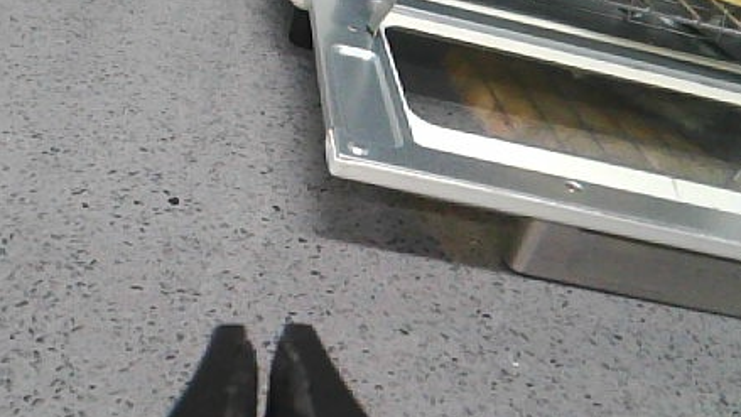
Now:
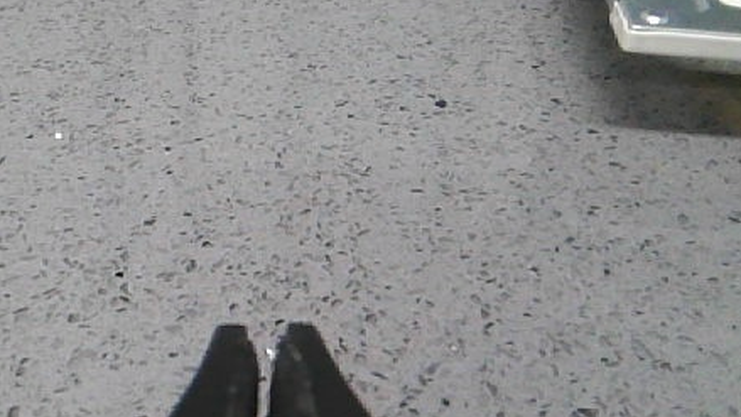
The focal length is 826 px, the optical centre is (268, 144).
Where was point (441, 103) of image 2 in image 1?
[174, 200]
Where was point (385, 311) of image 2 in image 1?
[85, 412]
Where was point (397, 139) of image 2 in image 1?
[126, 233]
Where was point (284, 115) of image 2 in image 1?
[17, 199]
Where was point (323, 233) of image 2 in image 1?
[36, 328]
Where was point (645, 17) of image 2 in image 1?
[351, 147]
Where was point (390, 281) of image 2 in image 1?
[95, 380]
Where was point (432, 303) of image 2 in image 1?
[132, 404]
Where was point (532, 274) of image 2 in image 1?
hidden
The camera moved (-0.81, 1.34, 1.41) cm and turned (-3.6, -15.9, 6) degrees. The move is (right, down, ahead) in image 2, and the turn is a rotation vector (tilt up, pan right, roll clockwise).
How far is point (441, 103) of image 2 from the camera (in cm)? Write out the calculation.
Match in image 1: (174, 200)
Lens distortion: small
With the camera's turn undone = (174, 200) rotated by (3.6, 15.9, -6) degrees = (408, 145)
Parallax in y = 145 − 103 = 42 px
Pixels from centre = 145 − 144 = 1 px
Depth = (focal length × move down − pixels from centre × move ahead) / parallax = (826 × 1.34 − 1 × 1.41) / 42 = (1106.84 − 1.41) / 42 = 1105.43 / 42 = 26.3 cm
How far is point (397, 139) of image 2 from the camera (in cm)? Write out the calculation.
Match in image 1: (126, 233)
Lens distortion: small
With the camera's turn undone = (126, 233) rotated by (3.6, 15.9, -6) degrees = (364, 182)
Parallax in y = 182 − 139 = 43 px
Pixels from centre = 182 − 144 = 38 px
Depth = (focal length × move down − pixels from centre × move ahead) / parallax = (826 × 1.34 − 38 × 1.41) / 43 = (1106.84 − 53.58) / 43 = 1053.26 / 43 = 24.5 cm
